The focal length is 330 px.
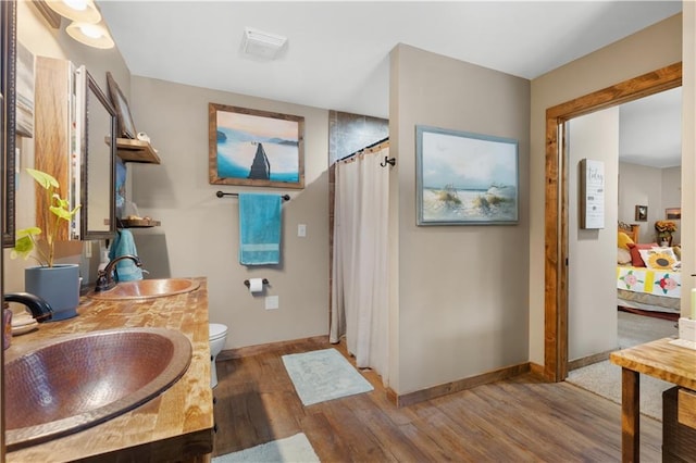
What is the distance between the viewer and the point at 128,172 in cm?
234

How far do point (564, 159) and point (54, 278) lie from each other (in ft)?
9.50

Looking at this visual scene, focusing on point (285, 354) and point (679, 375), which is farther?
point (285, 354)

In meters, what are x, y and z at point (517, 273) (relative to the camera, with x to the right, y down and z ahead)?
(1.28, 0.32, 2.47)

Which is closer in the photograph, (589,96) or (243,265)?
(589,96)

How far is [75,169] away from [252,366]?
1.85m

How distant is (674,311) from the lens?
12.4ft

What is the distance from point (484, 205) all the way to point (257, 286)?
186cm

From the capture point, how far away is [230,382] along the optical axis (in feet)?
7.54

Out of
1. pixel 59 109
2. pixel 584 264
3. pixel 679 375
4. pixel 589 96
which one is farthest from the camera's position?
pixel 584 264

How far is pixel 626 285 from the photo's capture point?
425 centimetres

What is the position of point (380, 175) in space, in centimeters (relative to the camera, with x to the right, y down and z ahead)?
(23, -41, 236)

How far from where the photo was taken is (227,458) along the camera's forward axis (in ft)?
5.10

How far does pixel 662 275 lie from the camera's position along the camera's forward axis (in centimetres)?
392

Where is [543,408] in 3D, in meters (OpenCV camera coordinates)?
(1.20, 1.08, 1.99)

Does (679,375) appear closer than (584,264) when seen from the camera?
Yes

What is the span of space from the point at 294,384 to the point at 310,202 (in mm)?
1516

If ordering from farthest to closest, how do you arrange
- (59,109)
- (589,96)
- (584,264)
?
(584,264)
(589,96)
(59,109)

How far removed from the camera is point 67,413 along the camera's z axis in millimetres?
746

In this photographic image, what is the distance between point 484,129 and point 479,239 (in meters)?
0.79

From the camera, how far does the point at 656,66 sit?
1.83 meters

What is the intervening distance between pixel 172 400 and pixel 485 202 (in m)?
2.22

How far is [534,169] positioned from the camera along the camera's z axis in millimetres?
2471
